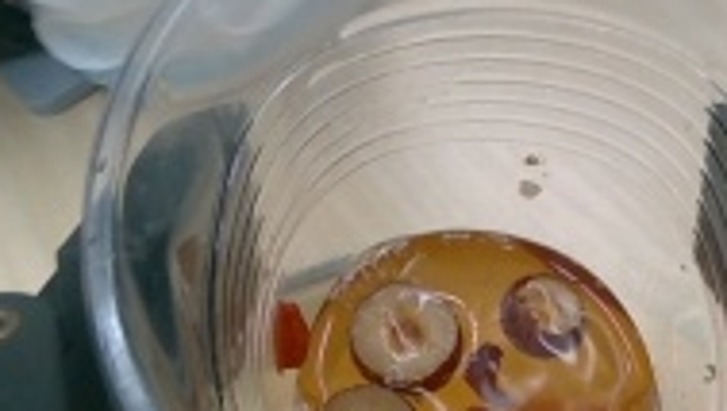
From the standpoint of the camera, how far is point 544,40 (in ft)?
0.453

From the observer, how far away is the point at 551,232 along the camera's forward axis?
6.35 inches

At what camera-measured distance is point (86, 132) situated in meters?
0.384

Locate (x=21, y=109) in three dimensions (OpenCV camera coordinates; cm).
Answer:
(-15.8, -4.5, 39.1)

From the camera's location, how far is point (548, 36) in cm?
13.7

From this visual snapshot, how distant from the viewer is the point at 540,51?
14.0 centimetres

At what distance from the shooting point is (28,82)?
386 millimetres

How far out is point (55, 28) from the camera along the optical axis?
13.26 inches

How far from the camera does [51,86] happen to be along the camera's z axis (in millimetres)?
383

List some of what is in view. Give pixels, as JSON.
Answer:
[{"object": "cup", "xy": [517, 224]}]

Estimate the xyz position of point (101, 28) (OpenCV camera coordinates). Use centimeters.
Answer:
(-10.1, -6.9, 32.3)
